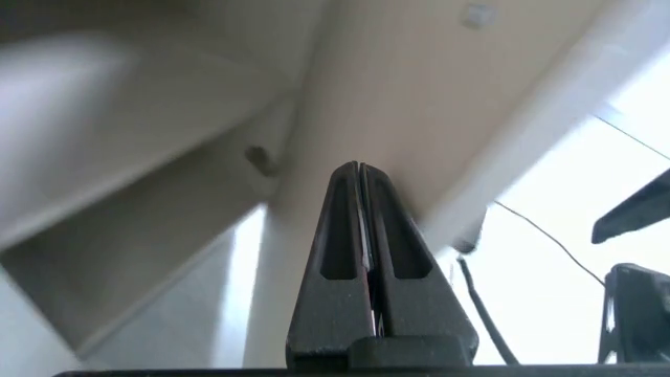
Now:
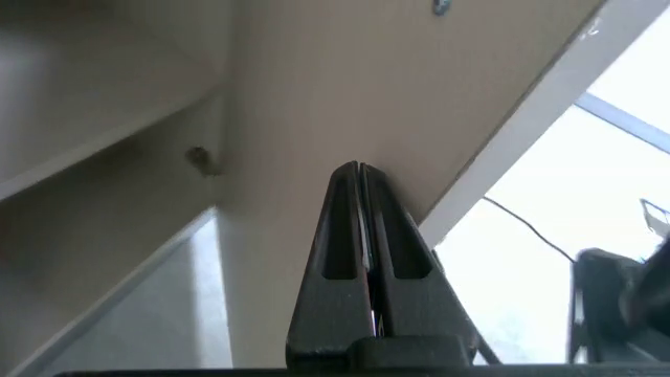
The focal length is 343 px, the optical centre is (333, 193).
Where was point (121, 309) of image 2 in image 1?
[174, 296]
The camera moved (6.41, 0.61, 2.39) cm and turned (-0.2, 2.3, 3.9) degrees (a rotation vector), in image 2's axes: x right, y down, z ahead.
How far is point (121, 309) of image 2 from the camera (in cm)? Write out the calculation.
In image 1: (174, 296)
Lens distortion: small
Corrected for the turn = (174, 296) rotated by (0.2, -2.3, -3.9) degrees = (165, 308)
Parallax in x = 165 - 121 = 44 px
Pixels from centre = 165 - 333 = -168 px
Depth = (focal length × move right - pixels from centre × move ahead) / parallax = (343 × 6.41 - (-168) × 2.39) / 44 = (2198.63 - (-401.52)) / 44 = 2600.15 / 44 = 59.1 cm
